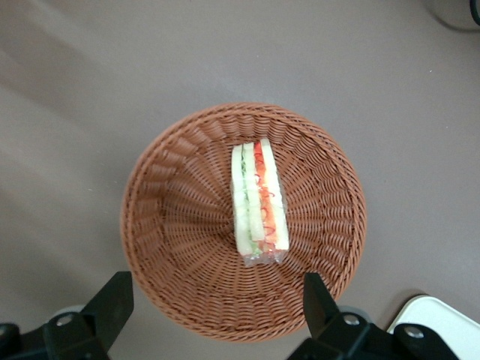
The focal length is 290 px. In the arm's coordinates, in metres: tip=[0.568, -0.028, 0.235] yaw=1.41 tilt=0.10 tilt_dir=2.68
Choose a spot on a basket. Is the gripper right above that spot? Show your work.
Basket: at (185, 262)
Going straight down, the gripper lands at: (227, 211)
Error right in the image ≈ -0.058 m
Error up in the image ≈ -0.069 m
Image right, in the arm's axes = (cos(yaw), sin(yaw)) = (cos(1.41), sin(1.41)) = (0.160, 0.987)
Image up, in the arm's axes = (-sin(yaw), cos(yaw)) = (-0.987, 0.160)
Move = error right × image right + error up × image up = -0.058 × (0.160, 0.987) + (-0.069) × (-0.987, 0.160) = (0.059, -0.068) m
Goal = tip + move = (0.568, -0.028) + (0.059, -0.068) = (0.627, -0.096) m
Length of the move = √(0.059² + (-0.068)²) = 0.090 m
Lined up (within 0.02 m)? 0.090 ≥ 0.02, so no
